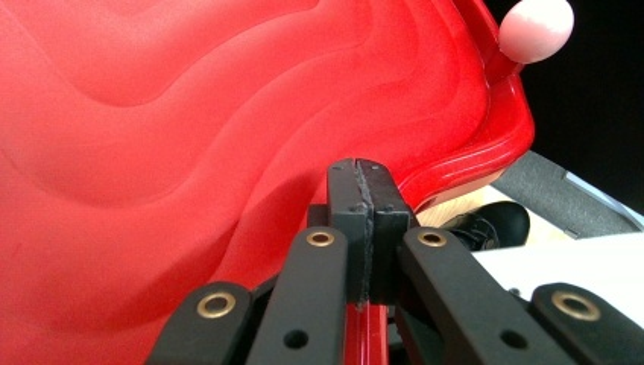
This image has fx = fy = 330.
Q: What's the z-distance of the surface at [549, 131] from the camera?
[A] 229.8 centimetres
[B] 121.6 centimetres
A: B
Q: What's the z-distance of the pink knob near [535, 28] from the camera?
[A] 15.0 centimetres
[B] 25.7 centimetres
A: A
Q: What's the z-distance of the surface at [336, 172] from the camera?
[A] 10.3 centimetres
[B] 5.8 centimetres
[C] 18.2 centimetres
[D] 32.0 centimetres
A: A
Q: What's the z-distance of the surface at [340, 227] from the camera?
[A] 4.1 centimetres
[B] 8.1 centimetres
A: B
